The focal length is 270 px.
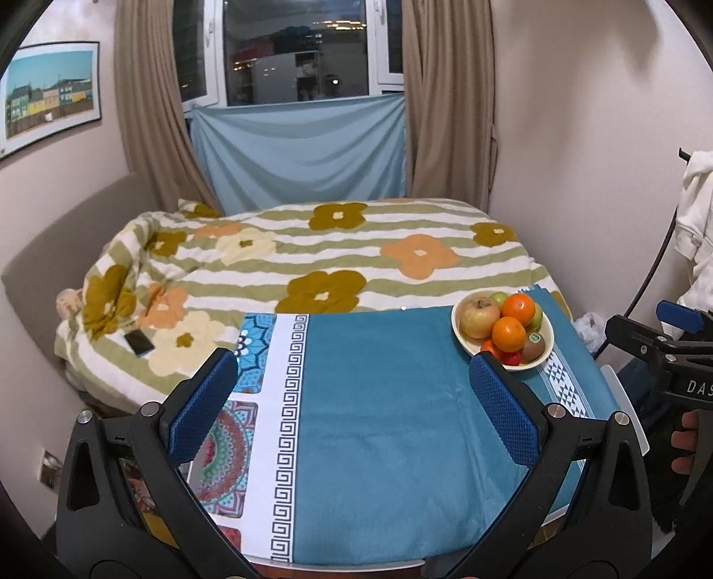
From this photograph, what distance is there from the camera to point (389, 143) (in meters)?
1.53

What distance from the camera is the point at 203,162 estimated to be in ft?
4.71

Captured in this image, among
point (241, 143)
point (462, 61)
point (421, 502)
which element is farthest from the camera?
point (241, 143)

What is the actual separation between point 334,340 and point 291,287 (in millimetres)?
466

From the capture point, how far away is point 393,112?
4.647 ft

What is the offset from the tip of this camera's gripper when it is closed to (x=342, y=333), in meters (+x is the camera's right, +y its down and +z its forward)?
(-0.021, 0.073, 0.349)

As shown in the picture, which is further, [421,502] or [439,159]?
[439,159]

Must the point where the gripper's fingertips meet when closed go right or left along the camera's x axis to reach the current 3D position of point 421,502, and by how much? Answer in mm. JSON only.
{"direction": "right", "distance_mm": 79}

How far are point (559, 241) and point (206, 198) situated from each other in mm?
1954

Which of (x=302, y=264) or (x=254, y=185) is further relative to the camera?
(x=254, y=185)

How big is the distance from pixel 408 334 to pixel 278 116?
146.1 centimetres

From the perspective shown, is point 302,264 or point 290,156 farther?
point 290,156

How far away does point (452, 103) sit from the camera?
4.060ft

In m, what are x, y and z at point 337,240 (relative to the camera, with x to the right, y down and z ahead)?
(-0.071, -0.134, 1.126)

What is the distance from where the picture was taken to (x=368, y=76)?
51.49 inches

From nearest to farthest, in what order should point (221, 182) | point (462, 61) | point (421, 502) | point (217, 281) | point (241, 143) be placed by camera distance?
1. point (421, 502)
2. point (217, 281)
3. point (462, 61)
4. point (241, 143)
5. point (221, 182)

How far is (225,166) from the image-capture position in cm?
148.3

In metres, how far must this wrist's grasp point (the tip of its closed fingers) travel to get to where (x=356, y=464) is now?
0.26

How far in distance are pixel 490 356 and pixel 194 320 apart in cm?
88.8

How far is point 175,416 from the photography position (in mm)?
59

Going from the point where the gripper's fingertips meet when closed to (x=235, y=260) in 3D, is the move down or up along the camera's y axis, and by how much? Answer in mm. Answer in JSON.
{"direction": "up", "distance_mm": 83}

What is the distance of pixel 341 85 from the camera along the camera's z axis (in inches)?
52.86

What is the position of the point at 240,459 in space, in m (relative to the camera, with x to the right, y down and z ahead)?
(-0.152, 0.250, 0.280)

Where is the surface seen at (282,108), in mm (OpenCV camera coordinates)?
(-419, -954, 1342)

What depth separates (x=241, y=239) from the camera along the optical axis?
112.6 cm

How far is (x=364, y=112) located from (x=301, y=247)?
0.93 m

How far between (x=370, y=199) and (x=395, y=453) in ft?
5.25
